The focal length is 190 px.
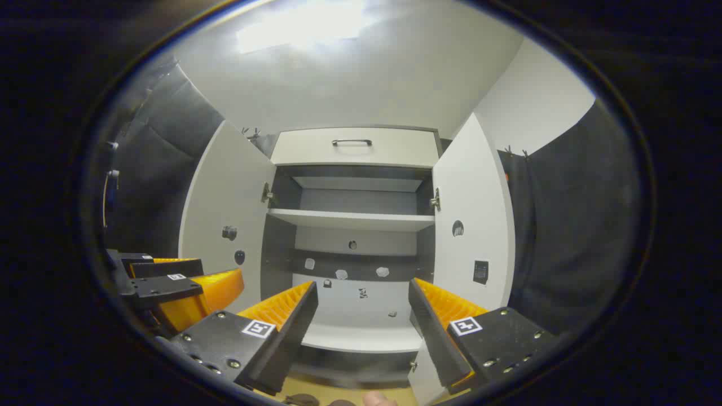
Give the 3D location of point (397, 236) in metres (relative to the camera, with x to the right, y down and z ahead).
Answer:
(0.154, 0.139, 0.731)

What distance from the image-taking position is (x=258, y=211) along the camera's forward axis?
441mm

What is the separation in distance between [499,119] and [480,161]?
2124 mm

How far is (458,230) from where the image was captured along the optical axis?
328 mm

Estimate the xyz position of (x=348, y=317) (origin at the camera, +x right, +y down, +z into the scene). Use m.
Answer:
(-0.049, 0.519, 0.622)

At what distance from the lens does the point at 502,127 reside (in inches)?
54.68

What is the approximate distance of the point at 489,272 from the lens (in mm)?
202

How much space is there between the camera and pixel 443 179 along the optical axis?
423 millimetres

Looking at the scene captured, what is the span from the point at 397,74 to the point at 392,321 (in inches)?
98.54

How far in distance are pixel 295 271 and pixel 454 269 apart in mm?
625

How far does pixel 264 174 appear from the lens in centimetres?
45.7

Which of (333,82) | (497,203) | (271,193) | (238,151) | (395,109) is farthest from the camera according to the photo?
(395,109)

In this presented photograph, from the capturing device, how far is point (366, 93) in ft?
5.847

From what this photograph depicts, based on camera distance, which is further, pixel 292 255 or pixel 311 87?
pixel 311 87

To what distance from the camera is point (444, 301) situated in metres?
0.097

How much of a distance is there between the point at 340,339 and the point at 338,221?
18.58 inches

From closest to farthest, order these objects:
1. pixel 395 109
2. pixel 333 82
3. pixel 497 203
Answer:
pixel 497 203 < pixel 333 82 < pixel 395 109

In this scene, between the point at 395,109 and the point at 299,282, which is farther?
the point at 395,109

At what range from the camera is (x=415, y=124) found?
2.511 meters

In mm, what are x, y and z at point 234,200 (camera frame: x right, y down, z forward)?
(-281, -16, 339)

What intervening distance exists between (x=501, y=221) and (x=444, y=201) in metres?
0.218

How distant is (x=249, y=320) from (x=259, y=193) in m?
0.451

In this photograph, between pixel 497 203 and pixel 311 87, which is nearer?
pixel 497 203
